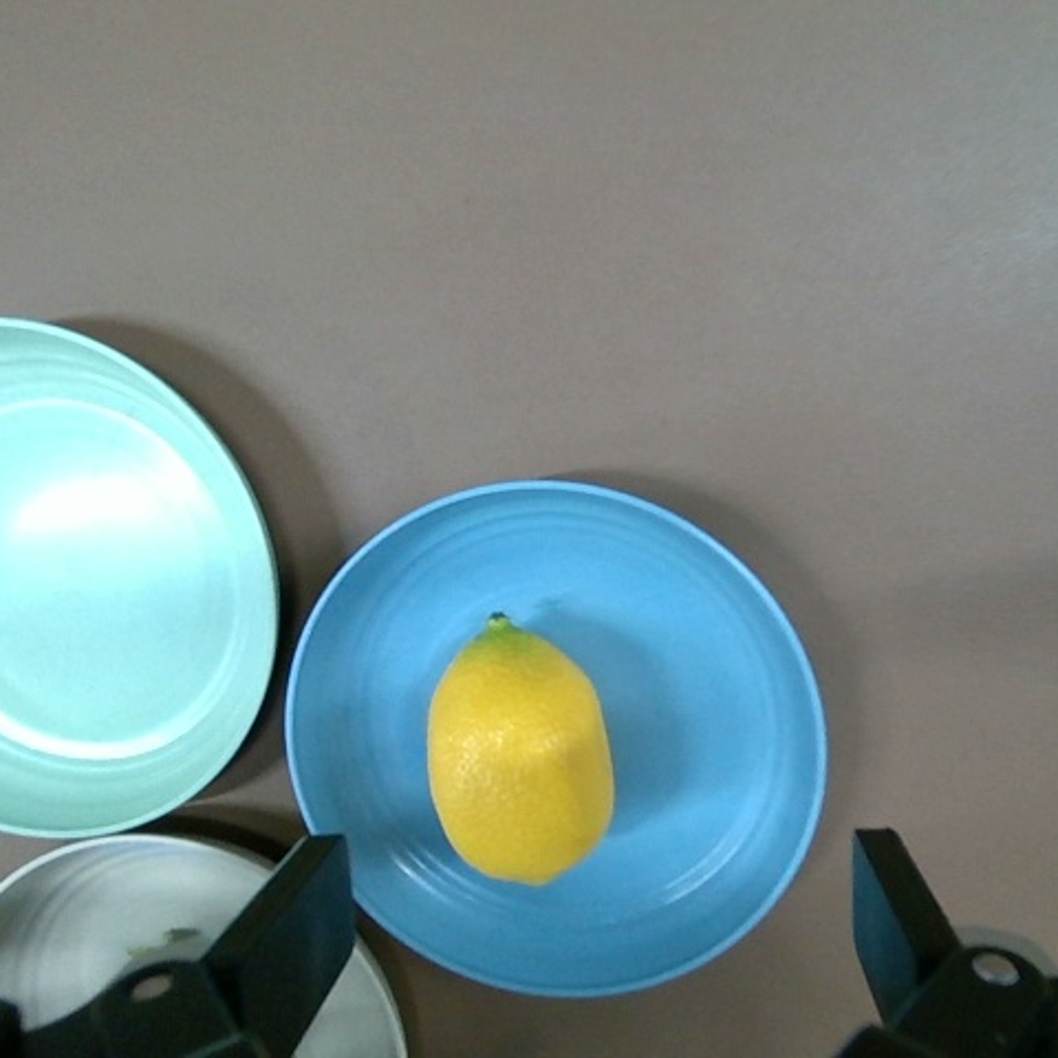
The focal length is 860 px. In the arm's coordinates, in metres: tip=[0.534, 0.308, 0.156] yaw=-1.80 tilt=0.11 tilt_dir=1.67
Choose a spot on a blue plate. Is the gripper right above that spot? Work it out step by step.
Blue plate: at (699, 662)
Spot straight below the gripper: (670, 635)
Error right in the picture ≈ 0.011 m
Error up in the picture ≈ -0.010 m
Picture right, in the arm's axes = (cos(yaw), sin(yaw)) = (cos(-1.80), sin(-1.80)) = (-0.227, -0.974)
Picture up, in the arm's axes = (-sin(yaw), cos(yaw)) = (0.974, -0.227)
Move = error right * picture right + error up * picture up = 0.011 * (-0.227, -0.974) + (-0.010) * (0.974, -0.227) = (-0.012, -0.008) m
Target = tip + move = (0.534, 0.308) + (-0.012, -0.008) = (0.522, 0.300) m
Length of the move = sqrt((-0.012)^2 + (-0.008)^2) = 0.014 m
Lined up (within 0.02 m)? 0.014 < 0.02, so yes
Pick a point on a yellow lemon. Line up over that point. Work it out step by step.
Yellow lemon: at (521, 757)
Spot straight below the gripper: (670, 635)
Error right in the picture ≈ -0.043 m
Error up in the picture ≈ -0.026 m
Picture right, in the arm's axes = (cos(yaw), sin(yaw)) = (cos(-1.80), sin(-1.80)) = (-0.227, -0.974)
Picture up, in the arm's axes = (-sin(yaw), cos(yaw)) = (0.974, -0.227)
Move = error right * picture right + error up * picture up = -0.043 * (-0.227, -0.974) + (-0.026) * (0.974, -0.227) = (-0.016, 0.048) m
Target = tip + move = (0.534, 0.308) + (-0.016, 0.048) = (0.518, 0.356) m
Length of the move = sqrt((-0.016)^2 + 0.048^2) = 0.051 m
Lined up to begin with (within 0.02 m)? 0.051 >= 0.02, so no
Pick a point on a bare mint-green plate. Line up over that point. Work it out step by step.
Bare mint-green plate: at (82, 574)
Spot straight below the gripper: (670, 635)
Error right in the picture ≈ -0.224 m
Error up in the picture ≈ 0.021 m
Picture right, in the arm's axes = (cos(yaw), sin(yaw)) = (cos(-1.80), sin(-1.80)) = (-0.227, -0.974)
Picture up, in the arm's axes = (-sin(yaw), cos(yaw)) = (0.974, -0.227)
Move = error right * picture right + error up * picture up = -0.224 * (-0.227, -0.974) + 0.021 * (0.974, -0.227) = (0.071, 0.213) m
Target = tip + move = (0.534, 0.308) + (0.071, 0.213) = (0.605, 0.521) m
Length of the move = sqrt(0.071^2 + 0.213^2) = 0.225 m
Lined up to begin with (within 0.02 m)? 0.225 >= 0.02, so no
